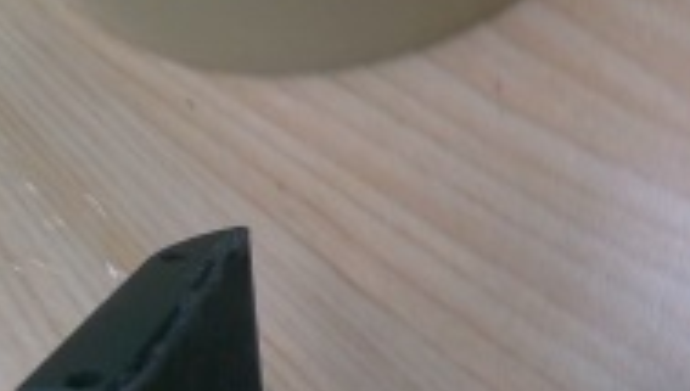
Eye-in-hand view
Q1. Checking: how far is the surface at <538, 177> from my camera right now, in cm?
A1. 13.8 cm.

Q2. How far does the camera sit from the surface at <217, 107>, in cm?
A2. 16.2 cm.

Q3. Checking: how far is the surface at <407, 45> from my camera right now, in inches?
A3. 6.2 in.

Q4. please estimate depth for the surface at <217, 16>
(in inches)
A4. 5.9 in.

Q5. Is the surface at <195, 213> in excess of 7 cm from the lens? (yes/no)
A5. Yes.

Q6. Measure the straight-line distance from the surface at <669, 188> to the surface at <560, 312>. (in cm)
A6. 3.0 cm.

